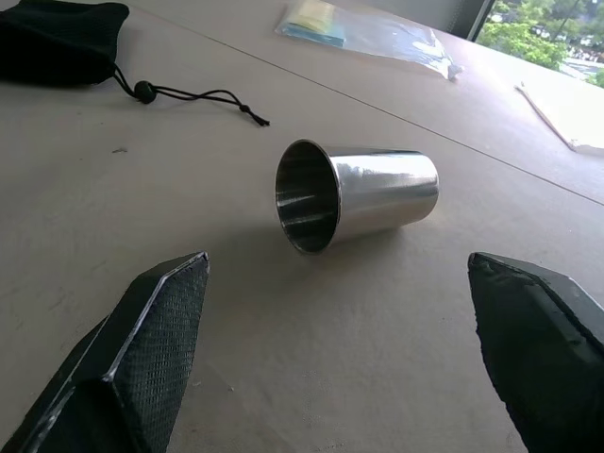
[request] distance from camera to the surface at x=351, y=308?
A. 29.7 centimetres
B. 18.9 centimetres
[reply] B
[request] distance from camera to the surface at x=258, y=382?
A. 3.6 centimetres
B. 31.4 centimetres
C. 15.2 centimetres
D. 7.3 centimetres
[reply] C
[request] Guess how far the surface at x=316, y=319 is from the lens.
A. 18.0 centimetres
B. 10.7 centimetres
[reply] A
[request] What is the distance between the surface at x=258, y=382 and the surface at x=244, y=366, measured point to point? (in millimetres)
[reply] 9 millimetres
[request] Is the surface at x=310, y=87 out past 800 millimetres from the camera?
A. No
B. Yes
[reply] A
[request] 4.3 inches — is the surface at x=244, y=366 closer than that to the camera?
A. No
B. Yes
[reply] A
